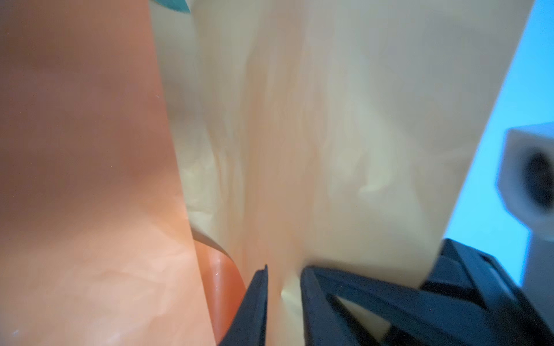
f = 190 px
point (142,284) camera range:
13.6 cm
point (395,296) camera range:
8.8 cm
point (475,277) camera range:
9.3 cm
